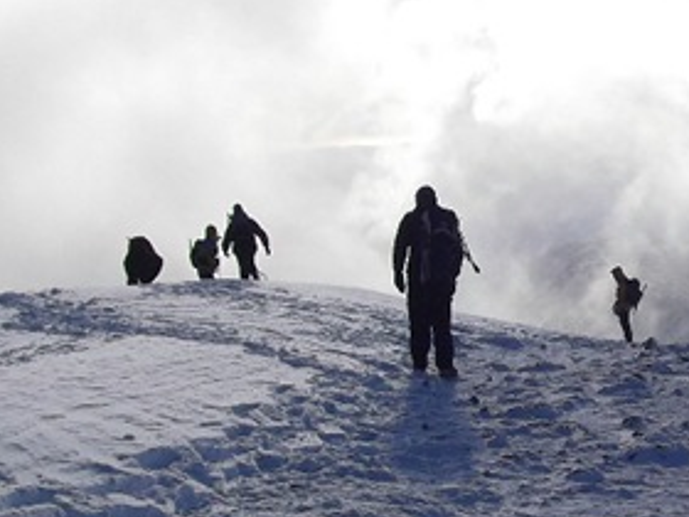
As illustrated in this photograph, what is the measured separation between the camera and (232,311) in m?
21.3

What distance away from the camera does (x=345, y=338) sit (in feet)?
64.5

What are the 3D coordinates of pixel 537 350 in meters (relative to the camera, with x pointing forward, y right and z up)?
(19.94, 3.24, -1.55)

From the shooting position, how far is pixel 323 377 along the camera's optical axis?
652 inches

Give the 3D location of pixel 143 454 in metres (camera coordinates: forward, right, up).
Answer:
(12.30, -1.99, -1.94)

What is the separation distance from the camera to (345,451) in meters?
13.7

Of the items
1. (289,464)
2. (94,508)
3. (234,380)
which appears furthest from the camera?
(234,380)

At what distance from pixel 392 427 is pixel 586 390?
11.3 feet

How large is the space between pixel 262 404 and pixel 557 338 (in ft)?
26.7

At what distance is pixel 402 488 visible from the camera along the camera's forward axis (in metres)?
12.7

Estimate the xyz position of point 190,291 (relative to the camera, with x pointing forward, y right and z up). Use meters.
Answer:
(24.08, -3.03, -0.65)

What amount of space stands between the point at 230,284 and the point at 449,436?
10.9 m

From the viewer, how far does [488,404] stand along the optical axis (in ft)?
52.9

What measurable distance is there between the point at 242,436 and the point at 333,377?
3394 millimetres

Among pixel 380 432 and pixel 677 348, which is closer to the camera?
pixel 380 432

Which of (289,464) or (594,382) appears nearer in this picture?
(289,464)

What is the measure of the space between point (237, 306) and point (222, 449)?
899cm

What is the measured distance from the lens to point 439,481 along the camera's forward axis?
13.1 meters

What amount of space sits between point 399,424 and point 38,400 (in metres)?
4.33

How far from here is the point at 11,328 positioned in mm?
20370

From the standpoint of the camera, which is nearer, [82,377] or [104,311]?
[82,377]

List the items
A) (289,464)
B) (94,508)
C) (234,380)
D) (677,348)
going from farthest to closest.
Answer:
(677,348) > (234,380) > (289,464) > (94,508)

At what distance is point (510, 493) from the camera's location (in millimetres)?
12734
